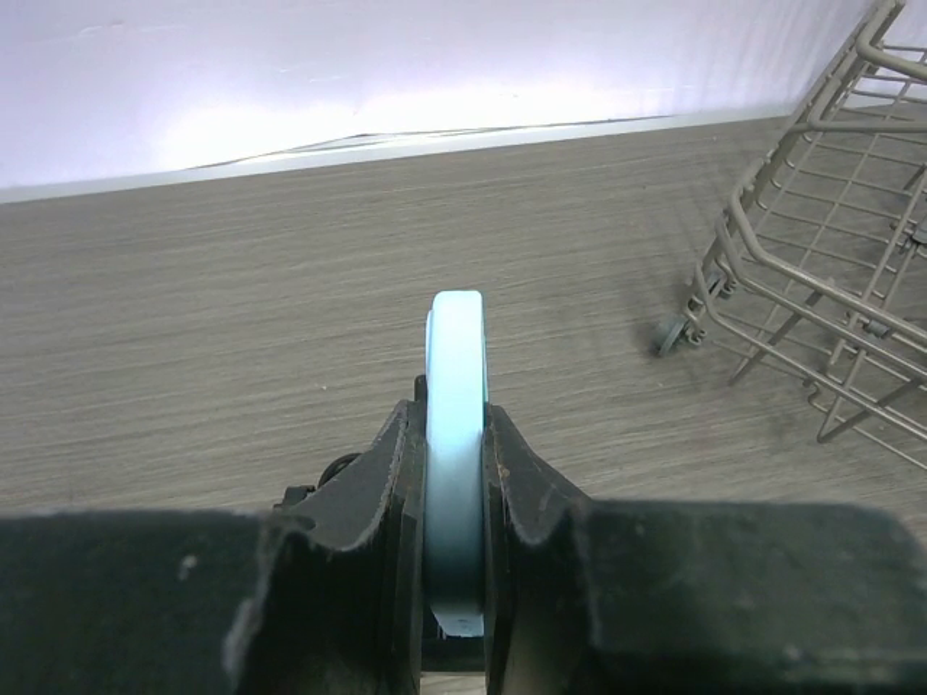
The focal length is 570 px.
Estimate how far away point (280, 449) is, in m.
0.382
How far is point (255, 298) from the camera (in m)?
0.444
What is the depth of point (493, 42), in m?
0.489
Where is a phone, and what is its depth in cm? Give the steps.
Pixel: (456, 380)
Endpoints: (453, 636), (457, 290)
Size in pixels = √((457 - 453)² + (636 - 290)²) = 346 px
True size ≈ 7.6 cm
Depth = focal length × true size / size in pixels = 570 × 7.6 / 346 = 12.5 cm
